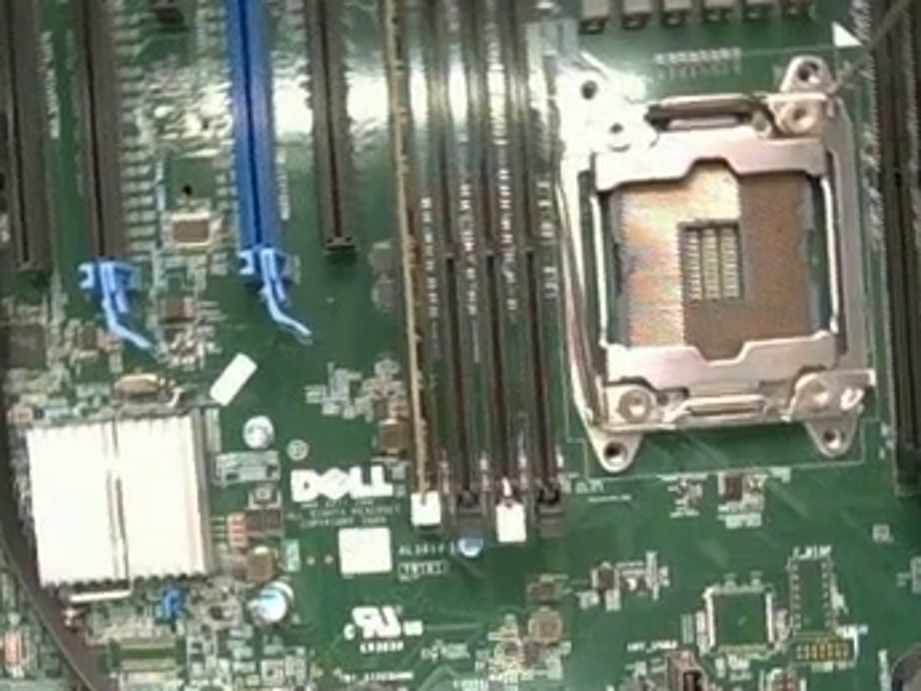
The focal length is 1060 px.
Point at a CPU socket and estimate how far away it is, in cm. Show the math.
Location: (711, 225)
Endpoints: (701, 98), (725, 425)
Size in the image = √((725 − 701)² + (425 − 98)²) = 328 px
True size ≈ 8.4 cm
Distance = focal length × true size ÷ size in the image = 1060 × 8.4 ÷ 328 = 27.1 cm
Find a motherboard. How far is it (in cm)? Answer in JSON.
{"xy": [535, 217], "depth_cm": 27.1}
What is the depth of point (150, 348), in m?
0.28
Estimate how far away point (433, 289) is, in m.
0.27
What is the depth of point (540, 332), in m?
0.27
